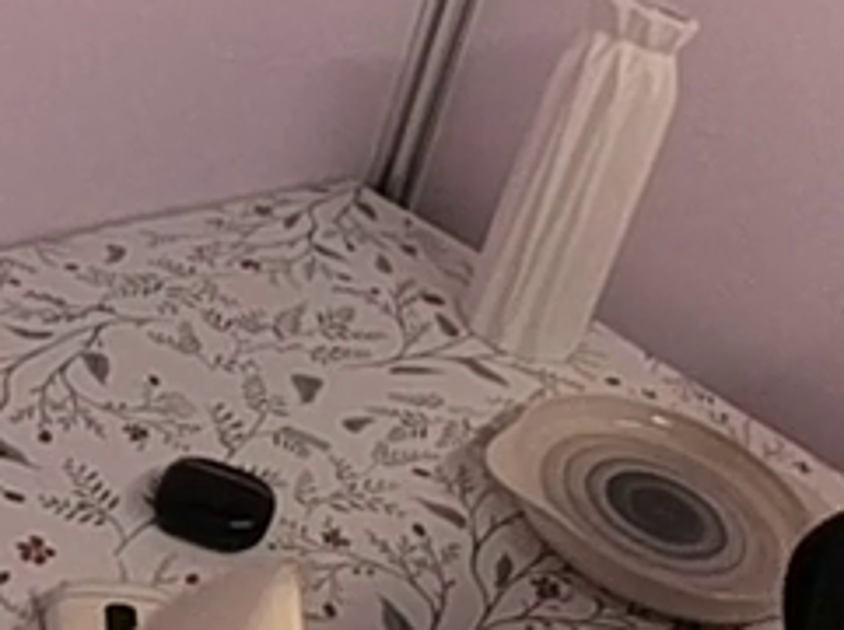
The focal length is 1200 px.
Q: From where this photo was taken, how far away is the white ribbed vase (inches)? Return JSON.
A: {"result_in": 28.0}
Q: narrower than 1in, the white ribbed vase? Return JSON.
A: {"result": false}
